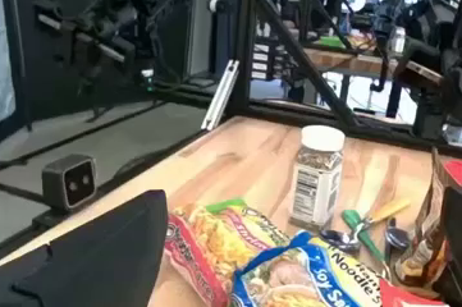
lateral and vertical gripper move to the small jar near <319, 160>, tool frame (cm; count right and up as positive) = 3, -11
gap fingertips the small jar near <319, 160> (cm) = 32
